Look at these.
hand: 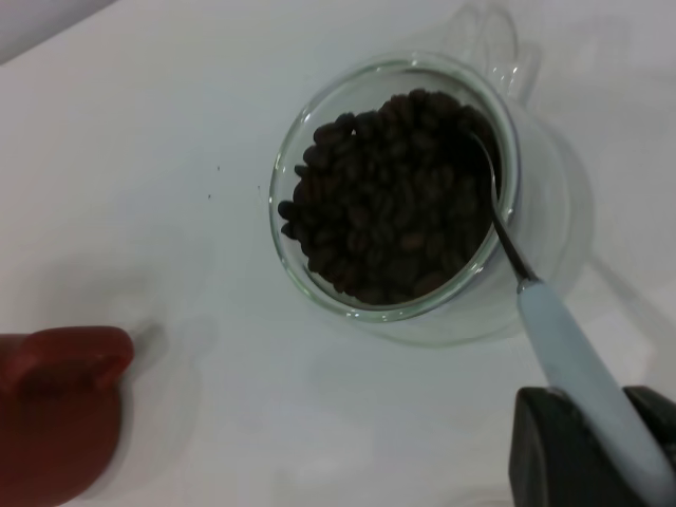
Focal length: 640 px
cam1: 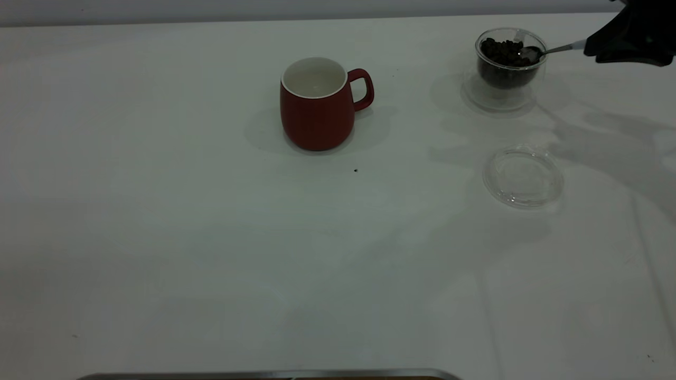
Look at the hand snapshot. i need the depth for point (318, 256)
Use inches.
Around 8.7 inches.

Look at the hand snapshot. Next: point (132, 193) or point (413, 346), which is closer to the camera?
Point (413, 346).

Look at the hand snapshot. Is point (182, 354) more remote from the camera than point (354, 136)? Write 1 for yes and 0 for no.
1

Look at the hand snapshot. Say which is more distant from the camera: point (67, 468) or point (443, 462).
I think point (67, 468).

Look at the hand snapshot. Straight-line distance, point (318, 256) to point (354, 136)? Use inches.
It's about 1.8 inches.

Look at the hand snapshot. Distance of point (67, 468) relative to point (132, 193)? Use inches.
My estimate is 6.1 inches.

